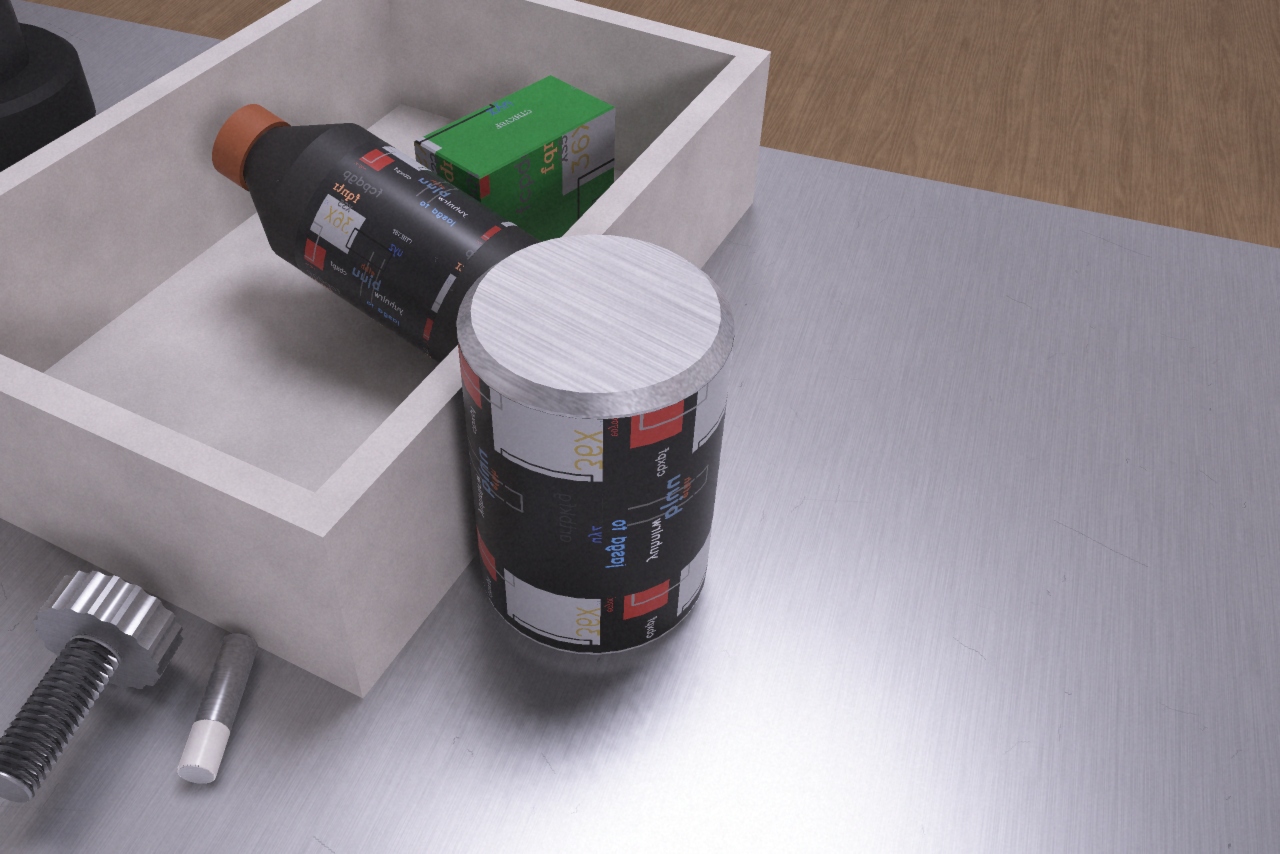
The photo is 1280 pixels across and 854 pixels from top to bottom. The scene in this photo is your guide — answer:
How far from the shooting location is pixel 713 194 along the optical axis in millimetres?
482

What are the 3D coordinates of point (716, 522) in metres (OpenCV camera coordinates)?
(0.026, 0.033, 0.399)

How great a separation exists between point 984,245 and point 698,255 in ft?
0.44

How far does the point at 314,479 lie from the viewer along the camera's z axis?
403mm

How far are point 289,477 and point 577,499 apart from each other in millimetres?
145

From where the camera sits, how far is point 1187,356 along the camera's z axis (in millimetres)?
470

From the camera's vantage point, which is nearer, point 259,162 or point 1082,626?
point 1082,626

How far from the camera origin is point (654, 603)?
34.5 cm

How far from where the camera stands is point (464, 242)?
40.0 cm

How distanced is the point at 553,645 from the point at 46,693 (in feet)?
0.46

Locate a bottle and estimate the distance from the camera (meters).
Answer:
(366,221), 0.402 meters

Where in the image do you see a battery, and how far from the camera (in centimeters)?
(218, 709), 33.0 centimeters

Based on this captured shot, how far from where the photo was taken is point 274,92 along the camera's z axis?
49.9 centimetres

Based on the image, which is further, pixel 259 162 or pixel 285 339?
pixel 285 339

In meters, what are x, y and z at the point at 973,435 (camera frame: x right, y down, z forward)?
(0.125, 0.003, 0.434)

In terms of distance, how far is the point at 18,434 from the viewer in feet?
1.11

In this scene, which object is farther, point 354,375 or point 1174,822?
point 354,375

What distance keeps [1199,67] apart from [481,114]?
218.8 cm

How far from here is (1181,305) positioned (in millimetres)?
494
